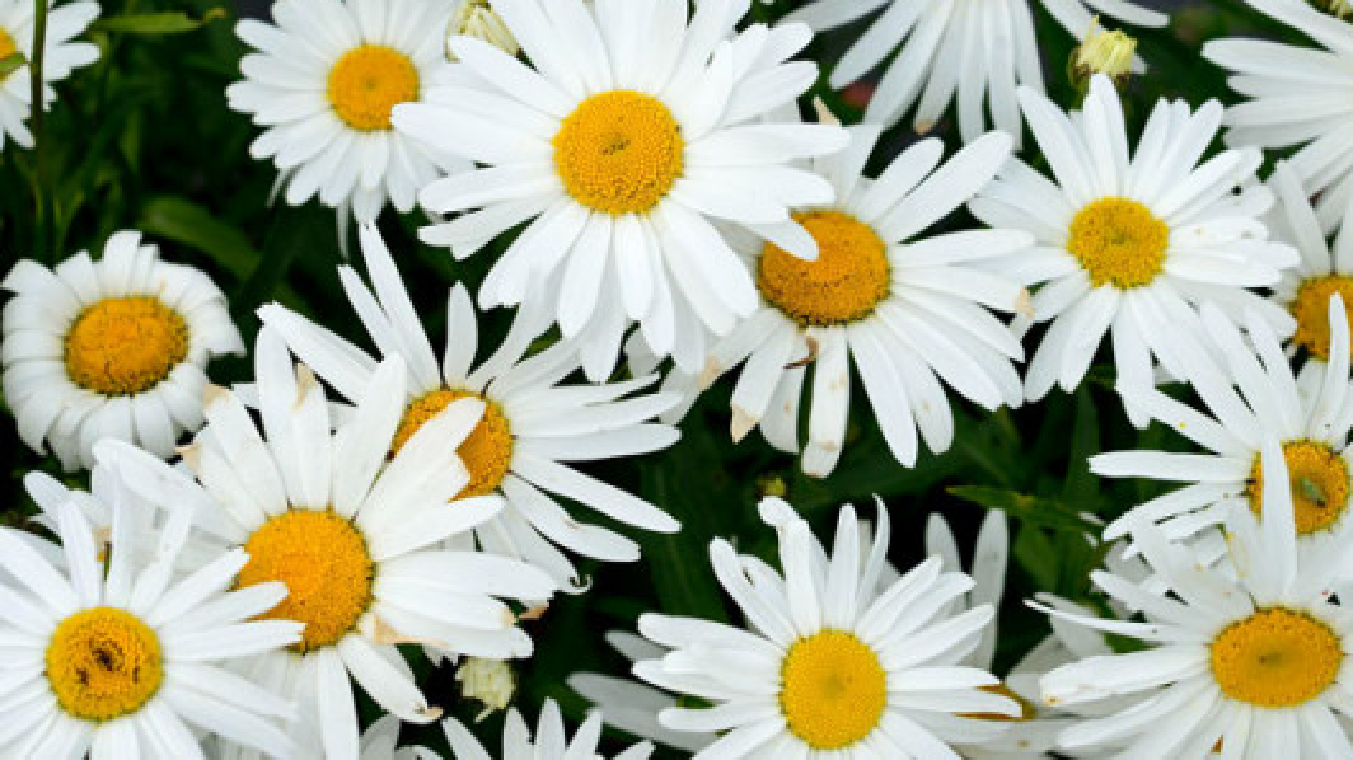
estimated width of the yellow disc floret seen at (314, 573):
2.1 centimeters
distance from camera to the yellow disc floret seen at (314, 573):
47.5 centimeters
